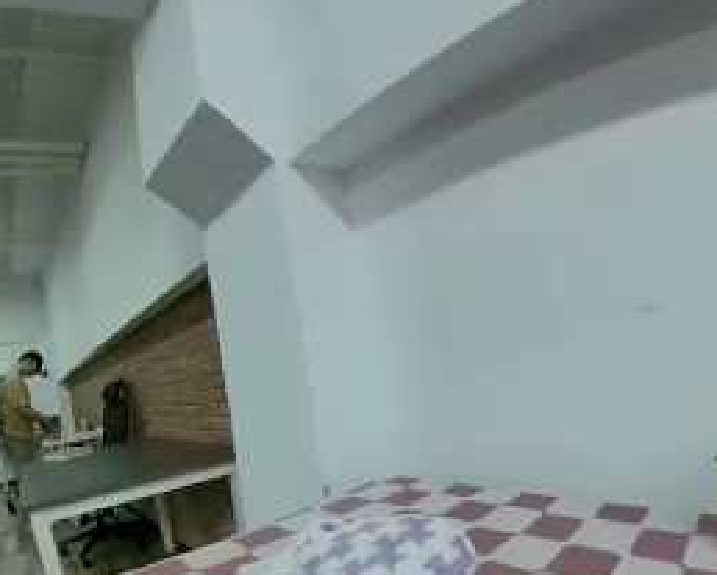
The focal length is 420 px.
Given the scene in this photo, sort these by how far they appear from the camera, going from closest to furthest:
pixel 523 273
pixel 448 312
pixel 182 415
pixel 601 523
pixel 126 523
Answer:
pixel 601 523 → pixel 523 273 → pixel 448 312 → pixel 182 415 → pixel 126 523

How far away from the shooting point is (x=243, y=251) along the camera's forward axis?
1068 mm

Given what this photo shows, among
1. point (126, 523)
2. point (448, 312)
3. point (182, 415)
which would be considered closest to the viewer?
point (448, 312)

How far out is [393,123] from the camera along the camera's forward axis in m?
0.903

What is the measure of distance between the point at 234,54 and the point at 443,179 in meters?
0.562

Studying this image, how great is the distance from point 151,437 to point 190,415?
2.108 feet

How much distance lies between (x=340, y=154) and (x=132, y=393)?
235.0 centimetres

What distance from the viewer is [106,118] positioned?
2.332 metres

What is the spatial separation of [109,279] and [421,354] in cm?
215.0

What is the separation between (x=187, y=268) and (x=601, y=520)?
1.428 meters

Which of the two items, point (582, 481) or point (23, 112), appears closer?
point (582, 481)

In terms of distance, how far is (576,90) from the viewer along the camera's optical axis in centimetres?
70.4

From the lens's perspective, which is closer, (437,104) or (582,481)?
(582,481)

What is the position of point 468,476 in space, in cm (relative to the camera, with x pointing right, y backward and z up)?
(23.6, -79.9, -36.5)

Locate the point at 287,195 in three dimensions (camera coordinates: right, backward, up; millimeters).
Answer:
(-151, -956, 206)

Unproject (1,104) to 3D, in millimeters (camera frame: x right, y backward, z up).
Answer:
(-2357, -2357, 1498)

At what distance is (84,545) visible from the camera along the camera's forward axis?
2033 mm

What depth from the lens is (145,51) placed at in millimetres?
1171

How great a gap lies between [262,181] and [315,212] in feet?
0.470

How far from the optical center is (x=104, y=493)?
1.023m

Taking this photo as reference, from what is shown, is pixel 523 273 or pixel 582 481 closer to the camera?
pixel 582 481

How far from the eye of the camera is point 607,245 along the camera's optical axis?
67.0 centimetres

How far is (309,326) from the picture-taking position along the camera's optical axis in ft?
2.955
